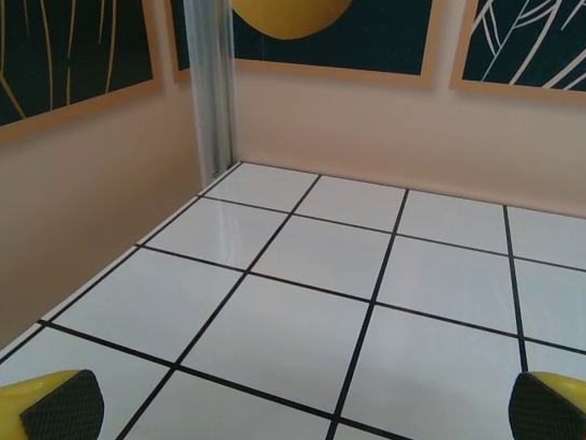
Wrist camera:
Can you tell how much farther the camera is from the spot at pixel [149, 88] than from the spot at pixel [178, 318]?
roughly 13.7 cm
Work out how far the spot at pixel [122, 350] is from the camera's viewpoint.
roughly 26.5 cm
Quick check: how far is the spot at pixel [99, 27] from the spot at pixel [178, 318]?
roughly 25.5 cm
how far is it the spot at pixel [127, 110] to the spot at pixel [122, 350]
roughly 23.5 cm
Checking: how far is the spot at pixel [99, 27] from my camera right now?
roughly 36.3 cm
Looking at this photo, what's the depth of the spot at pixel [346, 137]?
roughly 49.9 cm
